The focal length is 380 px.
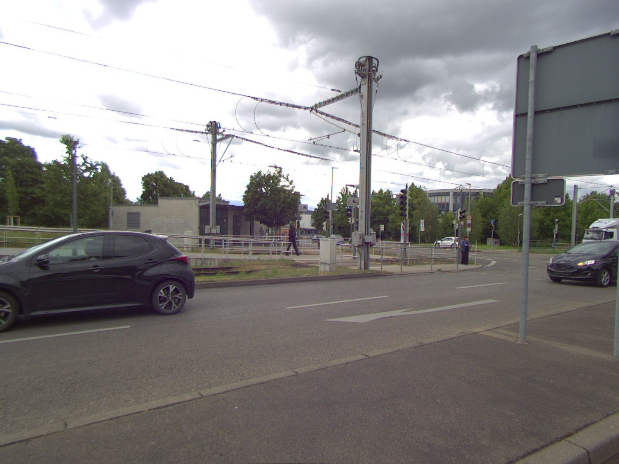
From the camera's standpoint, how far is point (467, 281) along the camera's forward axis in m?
12.3

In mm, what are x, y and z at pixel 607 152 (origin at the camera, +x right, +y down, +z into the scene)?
(3473, -895, 4630)

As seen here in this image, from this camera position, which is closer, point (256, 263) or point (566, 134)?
point (566, 134)

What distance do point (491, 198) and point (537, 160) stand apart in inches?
2853

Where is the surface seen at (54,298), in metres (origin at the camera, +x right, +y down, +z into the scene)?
(-4.03, 1.01, 5.82)

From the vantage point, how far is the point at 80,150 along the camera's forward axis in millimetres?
27925

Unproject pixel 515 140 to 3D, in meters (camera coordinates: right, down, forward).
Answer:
(2.78, -1.18, 5.31)

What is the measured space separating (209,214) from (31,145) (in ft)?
83.5

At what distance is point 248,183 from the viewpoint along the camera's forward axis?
36.5 meters

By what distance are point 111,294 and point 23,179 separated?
116 feet

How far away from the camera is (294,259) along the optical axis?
18.8 meters

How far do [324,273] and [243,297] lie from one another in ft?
15.2

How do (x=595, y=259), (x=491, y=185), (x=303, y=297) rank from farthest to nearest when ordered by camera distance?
(x=491, y=185)
(x=595, y=259)
(x=303, y=297)

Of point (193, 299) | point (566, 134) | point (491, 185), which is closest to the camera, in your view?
point (566, 134)

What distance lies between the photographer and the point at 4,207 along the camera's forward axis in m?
34.5

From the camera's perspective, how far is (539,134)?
200 inches

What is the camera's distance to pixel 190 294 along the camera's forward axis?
717 cm

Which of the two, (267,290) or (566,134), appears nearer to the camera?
(566,134)

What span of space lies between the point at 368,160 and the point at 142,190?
44.7 m

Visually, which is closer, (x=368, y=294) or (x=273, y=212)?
(x=368, y=294)

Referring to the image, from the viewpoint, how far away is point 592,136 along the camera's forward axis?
4.73 meters

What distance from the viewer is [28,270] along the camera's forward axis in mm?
5590

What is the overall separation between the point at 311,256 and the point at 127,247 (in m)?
14.2
